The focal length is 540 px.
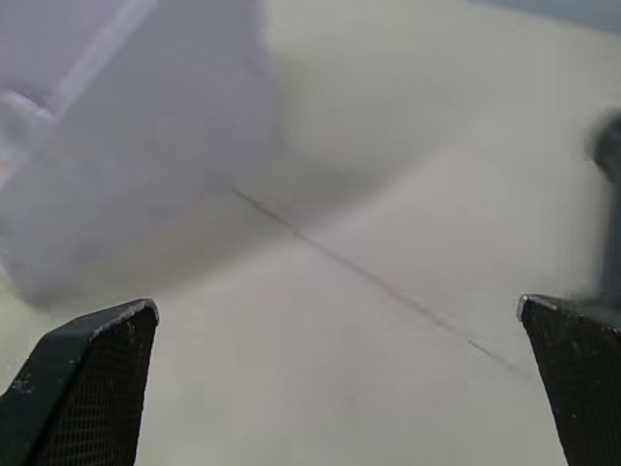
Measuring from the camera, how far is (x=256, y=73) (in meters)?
0.34

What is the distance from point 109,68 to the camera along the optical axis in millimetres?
261

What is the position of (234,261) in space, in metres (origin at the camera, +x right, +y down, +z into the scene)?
(-0.044, 0.017, 0.313)

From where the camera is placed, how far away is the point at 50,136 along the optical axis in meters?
0.25

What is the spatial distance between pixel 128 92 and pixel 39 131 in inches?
1.87

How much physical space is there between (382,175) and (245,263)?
117mm

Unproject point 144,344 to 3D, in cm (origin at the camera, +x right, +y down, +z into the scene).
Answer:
(-2.9, 2.0, 9.3)

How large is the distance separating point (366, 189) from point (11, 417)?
31.2 cm

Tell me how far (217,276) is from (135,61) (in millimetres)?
120

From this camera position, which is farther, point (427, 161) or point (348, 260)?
point (427, 161)

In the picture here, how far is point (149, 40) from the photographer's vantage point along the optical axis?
26.9 centimetres

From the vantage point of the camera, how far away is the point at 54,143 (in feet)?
0.84

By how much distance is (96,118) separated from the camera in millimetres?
267

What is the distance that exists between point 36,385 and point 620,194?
0.28 metres

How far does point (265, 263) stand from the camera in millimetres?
311

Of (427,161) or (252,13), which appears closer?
(252,13)

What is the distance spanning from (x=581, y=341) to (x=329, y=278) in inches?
8.66

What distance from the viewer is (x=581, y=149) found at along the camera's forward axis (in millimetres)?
376

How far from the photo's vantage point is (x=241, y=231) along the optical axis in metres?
0.33

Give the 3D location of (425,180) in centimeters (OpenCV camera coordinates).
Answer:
(7.5, -3.4, 36.0)
